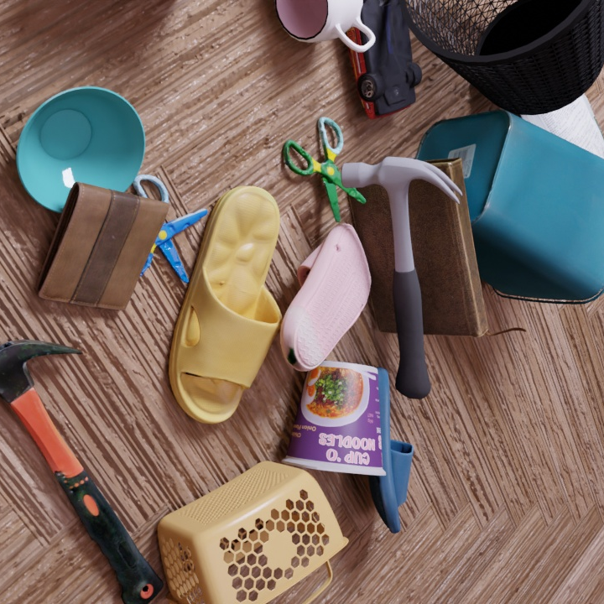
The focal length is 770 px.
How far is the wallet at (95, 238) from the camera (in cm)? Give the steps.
Edges: (120, 191), (82, 306)
True size across the line of sight ≈ 11.5 cm
Apparent size = √((120 - 82)² + (306 - 191)²) = 121 px
Distance from the camera = focal length · true size / apparent size = 770 · 11.5 / 121 = 73.2 cm
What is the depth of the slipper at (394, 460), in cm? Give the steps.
Edges: (379, 367), (396, 532)
True size across the line of sight ≈ 20.9 cm
Apparent size = √((396 - 379)² + (532 - 367)²) = 166 px
Distance from the camera = focal length · true size / apparent size = 770 · 20.9 / 166 = 96.9 cm
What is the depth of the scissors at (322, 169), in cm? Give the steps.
Edges: (283, 145), (341, 221)
True size across the line of sight ≈ 11.2 cm
Apparent size = √((341 - 283)² + (221 - 145)²) = 96 px
Distance from the camera = focal length · true size / apparent size = 770 · 11.2 / 96 = 89.8 cm
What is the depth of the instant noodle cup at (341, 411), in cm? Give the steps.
Edges: (335, 361), (335, 472)
True size across the line of sight ≈ 13.1 cm
Apparent size = 472 - 361 = 111 px
Distance from the camera = focal length · true size / apparent size = 770 · 13.1 / 111 = 90.9 cm
